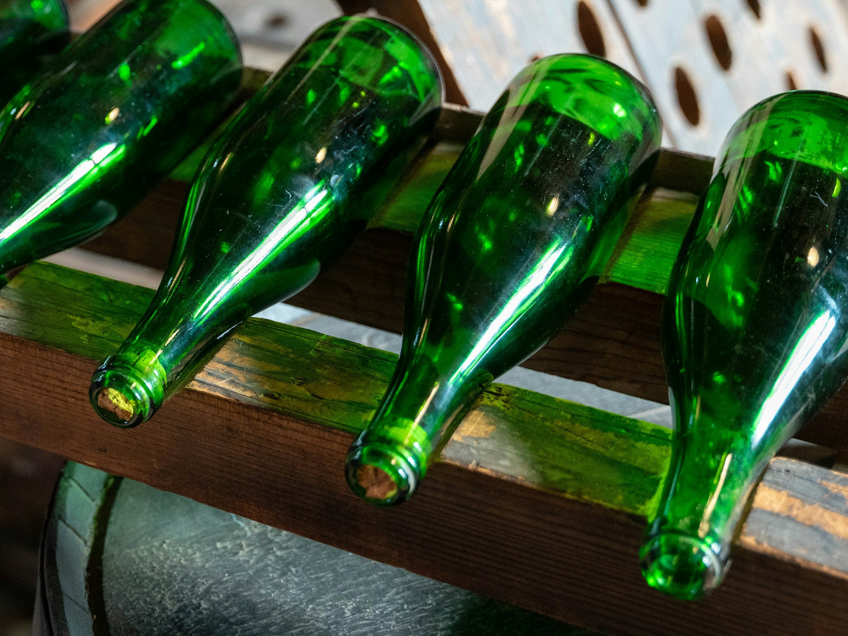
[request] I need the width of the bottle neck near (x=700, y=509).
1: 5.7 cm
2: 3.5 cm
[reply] 2
